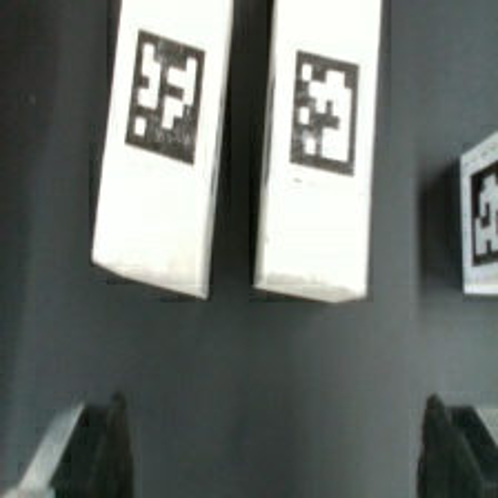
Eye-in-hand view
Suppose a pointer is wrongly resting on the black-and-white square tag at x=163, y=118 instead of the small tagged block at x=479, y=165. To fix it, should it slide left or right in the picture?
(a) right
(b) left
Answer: a
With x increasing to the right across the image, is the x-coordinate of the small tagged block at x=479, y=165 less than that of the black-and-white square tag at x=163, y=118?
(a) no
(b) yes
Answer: a
